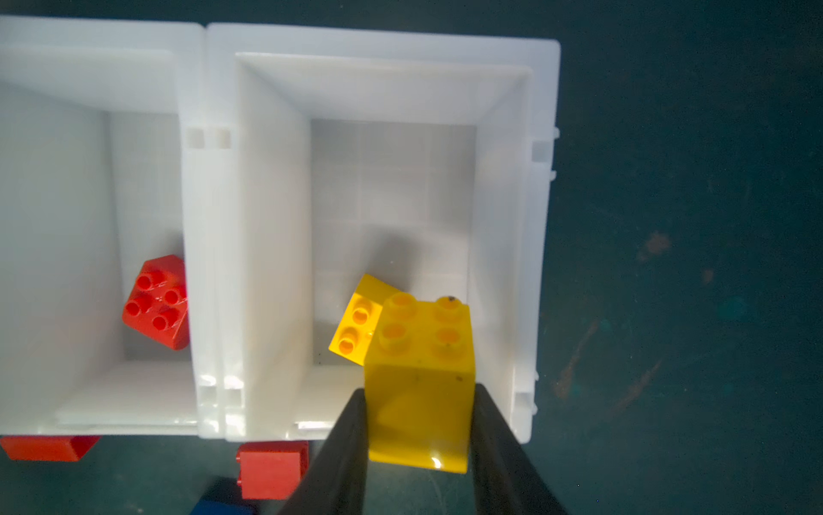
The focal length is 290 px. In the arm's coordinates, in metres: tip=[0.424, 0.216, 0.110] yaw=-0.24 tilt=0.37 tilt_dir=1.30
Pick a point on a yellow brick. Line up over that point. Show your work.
Yellow brick: pixel (418, 367)
Where the gripper would land: (409, 406)
Error right in the image: about 0.003 m
Error up in the image: about 0.019 m
Image right, in the arm's axes = (cos(yaw), sin(yaw)) = (cos(-0.24), sin(-0.24)) = (0.971, -0.238)
Image up, in the arm's axes = (-sin(yaw), cos(yaw)) = (0.238, 0.971)
Move = error right * image right + error up * image up = 0.003 * (0.971, -0.238) + 0.019 * (0.238, 0.971) = (0.007, 0.018) m
Target = tip + move = (0.424, 0.216) + (0.007, 0.018) = (0.431, 0.234) m
Length of the move = sqrt(0.007^2 + 0.018^2) = 0.019 m
Lined up before moving (within 0.02 m)? 0.019 < 0.02, so yes
